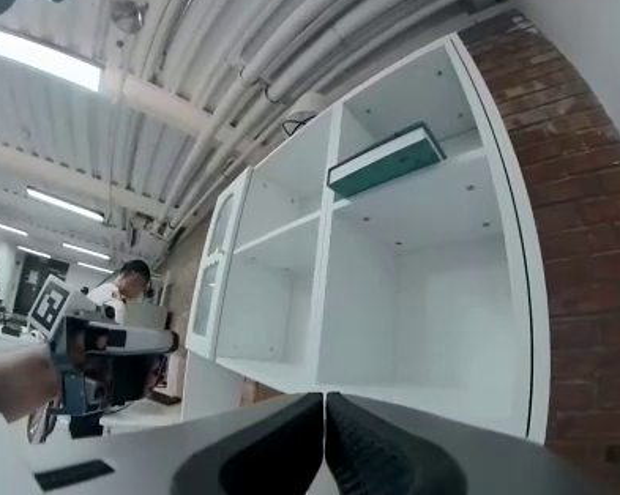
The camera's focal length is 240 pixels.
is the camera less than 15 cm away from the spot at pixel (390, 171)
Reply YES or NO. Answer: NO
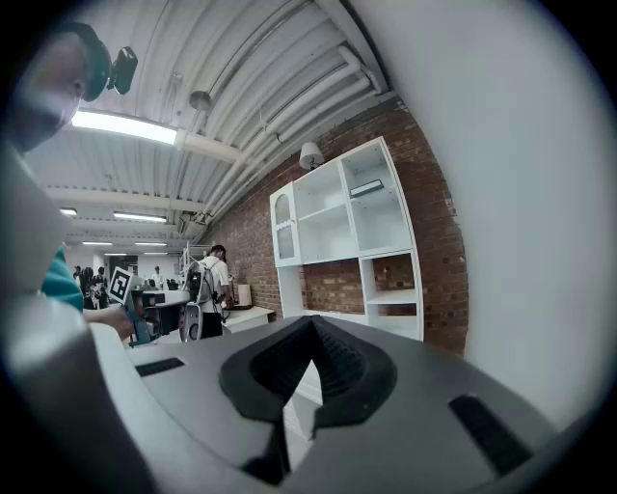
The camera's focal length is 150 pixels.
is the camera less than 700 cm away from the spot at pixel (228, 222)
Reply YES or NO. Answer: YES
